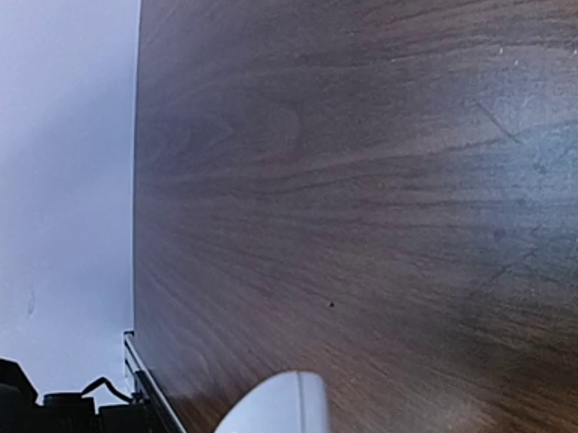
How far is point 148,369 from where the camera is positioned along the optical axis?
58.8 cm

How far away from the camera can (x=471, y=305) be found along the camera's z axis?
0.154 metres

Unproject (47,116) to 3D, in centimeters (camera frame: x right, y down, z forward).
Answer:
(-32.4, -13.9, 63.0)

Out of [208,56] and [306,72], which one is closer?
[306,72]

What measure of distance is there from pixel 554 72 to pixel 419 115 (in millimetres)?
58

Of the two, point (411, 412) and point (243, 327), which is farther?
point (243, 327)

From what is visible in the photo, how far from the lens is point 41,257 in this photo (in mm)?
638

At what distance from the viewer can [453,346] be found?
160 mm

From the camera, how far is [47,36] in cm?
62.3

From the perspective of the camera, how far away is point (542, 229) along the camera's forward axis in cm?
13.1

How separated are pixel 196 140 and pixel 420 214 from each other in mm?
263

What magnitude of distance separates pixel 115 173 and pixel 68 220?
0.092 metres

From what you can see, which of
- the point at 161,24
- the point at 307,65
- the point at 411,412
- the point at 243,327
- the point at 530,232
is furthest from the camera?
the point at 161,24

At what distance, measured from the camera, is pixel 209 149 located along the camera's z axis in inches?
14.57

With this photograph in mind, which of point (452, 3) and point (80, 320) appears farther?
point (80, 320)

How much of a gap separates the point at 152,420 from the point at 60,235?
29.2 cm

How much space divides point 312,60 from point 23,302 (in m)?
0.575

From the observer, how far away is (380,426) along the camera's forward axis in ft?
0.631

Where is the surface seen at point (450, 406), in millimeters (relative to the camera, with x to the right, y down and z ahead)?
(56, 64, 159)

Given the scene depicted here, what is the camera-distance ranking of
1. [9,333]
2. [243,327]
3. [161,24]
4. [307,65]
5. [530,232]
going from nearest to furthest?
1. [530,232]
2. [307,65]
3. [243,327]
4. [161,24]
5. [9,333]

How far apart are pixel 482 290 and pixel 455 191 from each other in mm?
33

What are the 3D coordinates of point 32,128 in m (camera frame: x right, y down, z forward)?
(-0.343, -0.123, 0.621)

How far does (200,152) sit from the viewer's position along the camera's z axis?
39.3 centimetres
